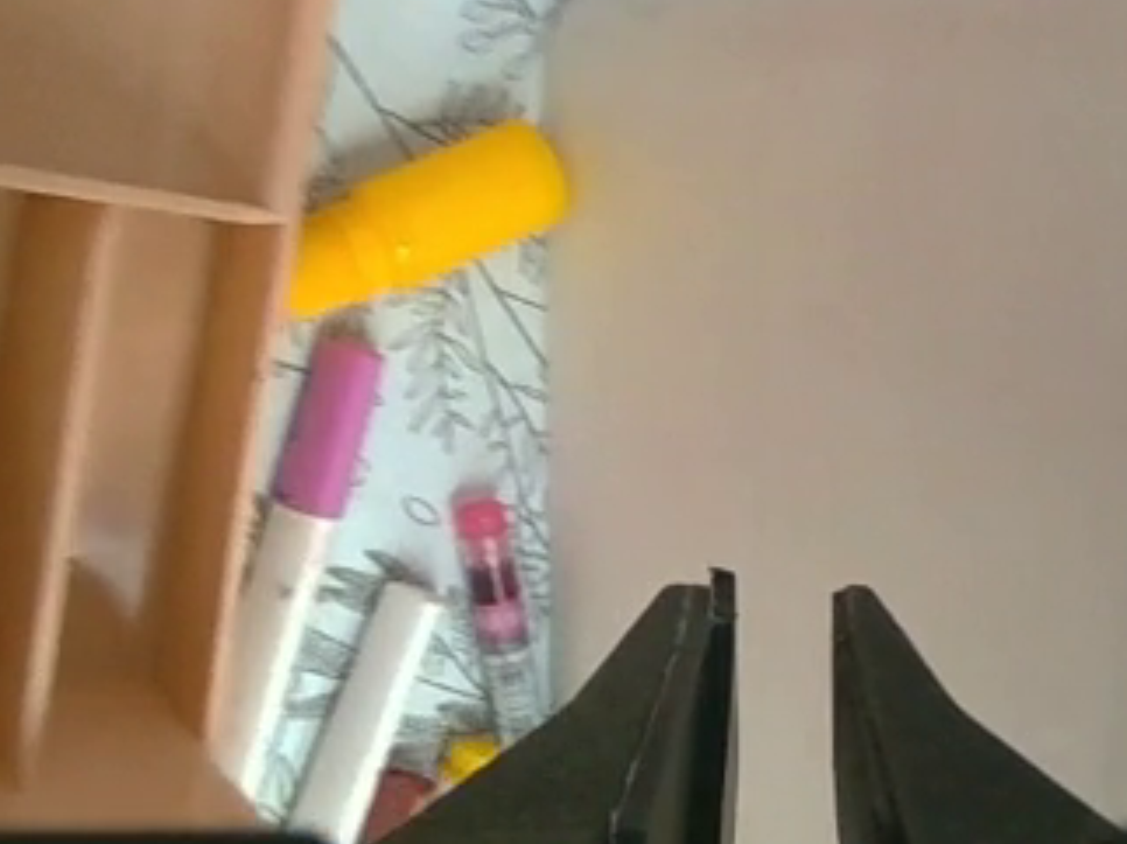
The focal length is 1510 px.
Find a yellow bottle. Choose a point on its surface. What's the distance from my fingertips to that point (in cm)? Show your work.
Where the fingertips would meet: pixel (772, 599), depth ≈ 14.9 cm
Yellow bottle: pixel (463, 201), depth ≈ 26.3 cm
Ahead = object depth − fingertip depth = 26.3 − 14.9 = 11.4 cm
Right of the fingertips ≈ -5.6 cm
Down from the fingertips ≈ -5.5 cm
Total distance = √(ahead² + right² + down²) = √(11.4² + (-5.6)² + (-5.5)²) = 13.8 cm
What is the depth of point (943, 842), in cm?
8.1
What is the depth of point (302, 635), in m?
0.277
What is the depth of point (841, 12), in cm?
21.6
